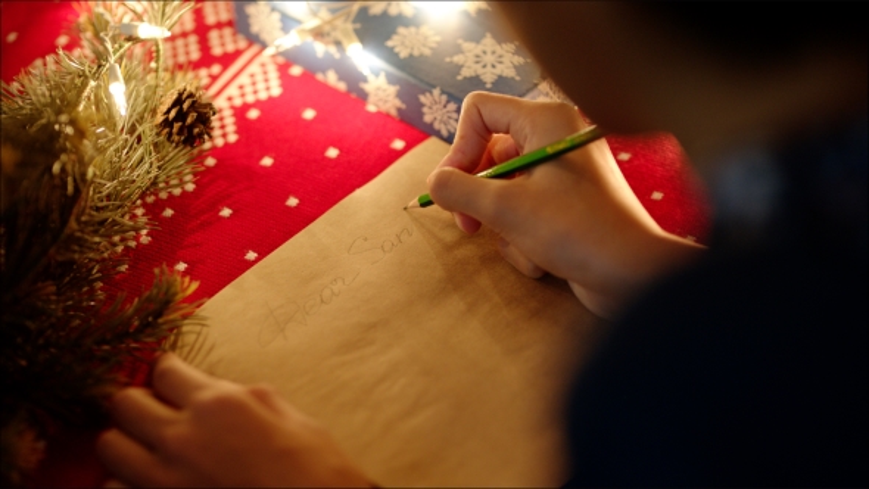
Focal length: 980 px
Range to the pine cone seen at [186, 117] (cm)? Number only.
Answer:
57
What is the depth value of the green pencil seen at [528, 159] (cm)? Number only.
Answer:
50
Tell me the distance from the viewpoint to point [529, 345]. I need it in cm. Number only.
Answer:
49
Find the distance between point [725, 391] and the camera. I need it in cm. Number only.
Answer:
44
Give me the depth of point [735, 208]. I need it in cm. Number only.
Answer:
46
Camera distance of point [382, 286] (cm)? Number only.
Answer:
52
How long would a straight line from the green pencil seen at [528, 159] to the pine cone seen at [186, 117] be (cm)? Number only.
Answer:
21
